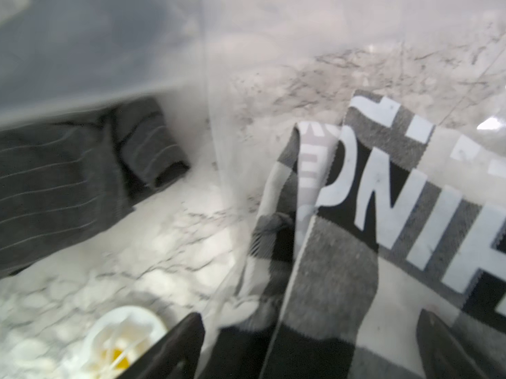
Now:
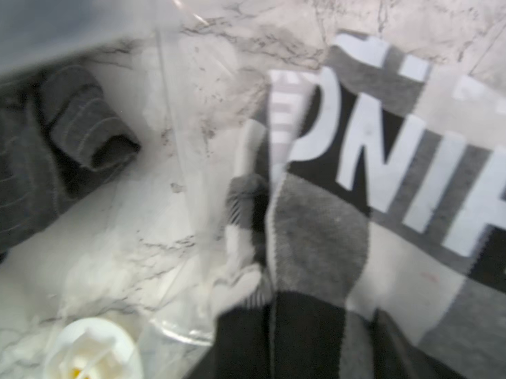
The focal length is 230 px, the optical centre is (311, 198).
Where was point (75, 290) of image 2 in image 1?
[127, 250]
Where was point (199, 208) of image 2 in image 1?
[237, 185]
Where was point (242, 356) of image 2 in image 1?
on the gripper
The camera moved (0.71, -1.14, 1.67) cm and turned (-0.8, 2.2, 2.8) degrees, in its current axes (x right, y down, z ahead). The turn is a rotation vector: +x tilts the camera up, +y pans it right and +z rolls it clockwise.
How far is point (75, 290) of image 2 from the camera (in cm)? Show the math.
Same point in image 1: (127, 250)
Lens distortion: small, but non-square pixels can throw off triangulation
Depth by eye ≈ 12.1 cm
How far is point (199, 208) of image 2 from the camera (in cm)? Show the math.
Same point in image 1: (237, 185)
Lens distortion: small
Without the rotation = (237, 185) rotated by (0.8, -2.2, -2.8) degrees = (226, 185)
Parallax in x = 226 - 199 = 27 px
Pixels from centre = 226 - 311 = -85 px
Depth = (focal length × move right - pixels from centre × move ahead) / parallax = (230 × 0.71 - (-85) × 1.67) / 27 = (163.3 - (-141.95)) / 27 = 305.25 / 27 = 11.3 cm
